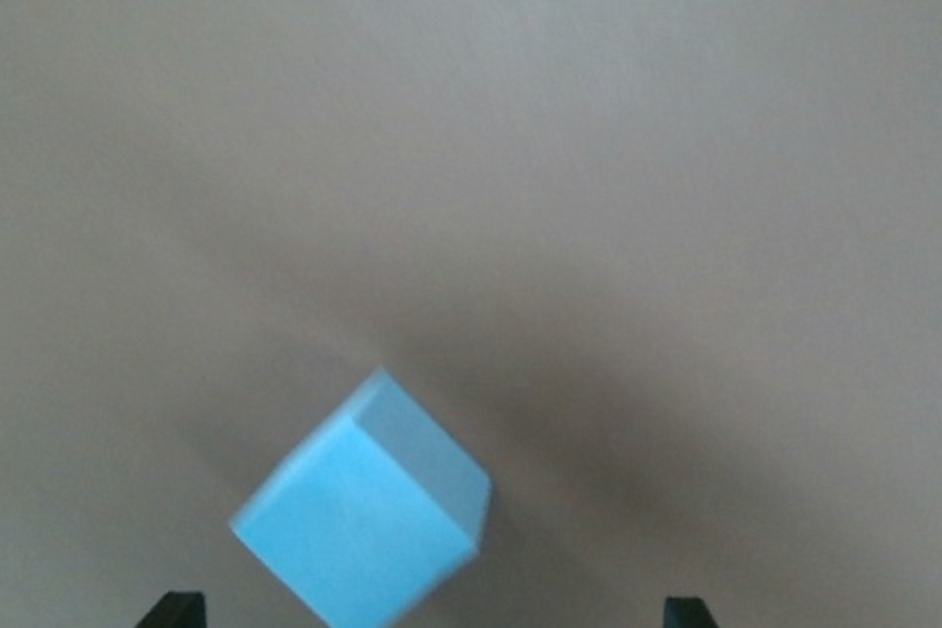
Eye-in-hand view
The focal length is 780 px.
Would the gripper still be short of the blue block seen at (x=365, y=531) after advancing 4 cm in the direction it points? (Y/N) Y.
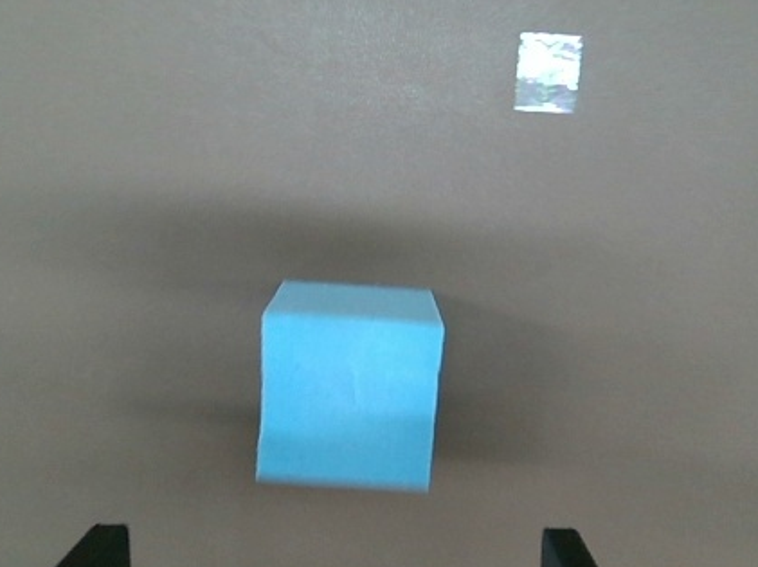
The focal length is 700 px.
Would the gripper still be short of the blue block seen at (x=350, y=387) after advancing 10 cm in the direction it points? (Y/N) N.
